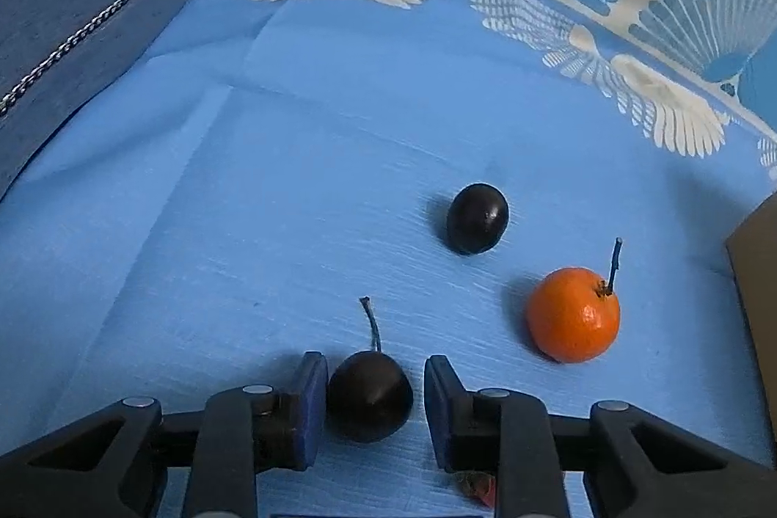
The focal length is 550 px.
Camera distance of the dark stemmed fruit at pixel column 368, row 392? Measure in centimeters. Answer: It's about 13.9cm away.
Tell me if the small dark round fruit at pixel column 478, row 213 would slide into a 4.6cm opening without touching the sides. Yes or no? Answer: Yes.
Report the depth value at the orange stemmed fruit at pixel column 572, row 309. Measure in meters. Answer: Close to 0.196m.
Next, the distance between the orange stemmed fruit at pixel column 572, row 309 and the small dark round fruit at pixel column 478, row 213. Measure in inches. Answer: Best guess: 2.1in.
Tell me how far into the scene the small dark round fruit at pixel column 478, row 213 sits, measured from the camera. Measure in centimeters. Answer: It's roughly 21.9cm from the lens.
